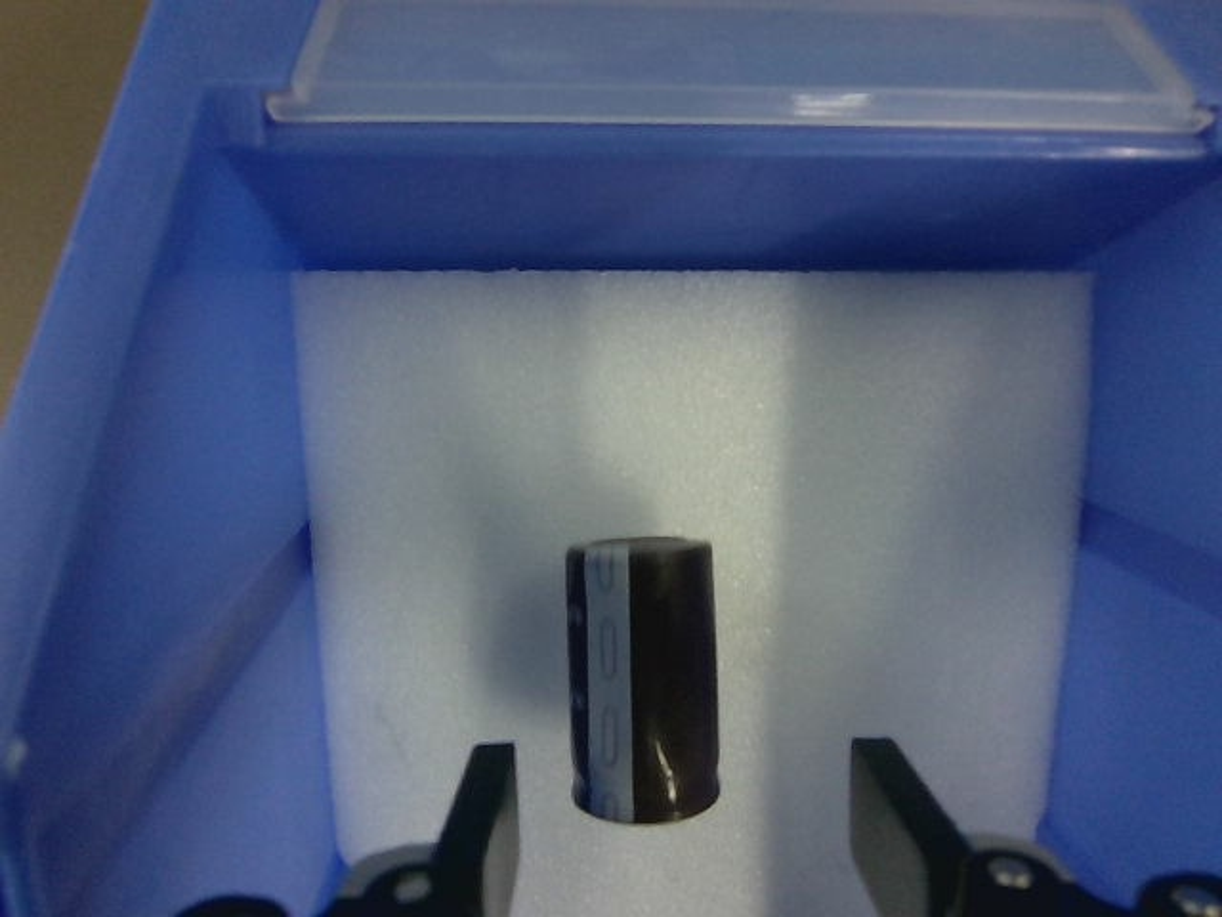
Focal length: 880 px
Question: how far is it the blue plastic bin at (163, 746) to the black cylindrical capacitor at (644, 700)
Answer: 3.4 in

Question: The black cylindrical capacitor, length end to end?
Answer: 2.3 in

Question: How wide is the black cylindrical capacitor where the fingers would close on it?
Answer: 1.2 in

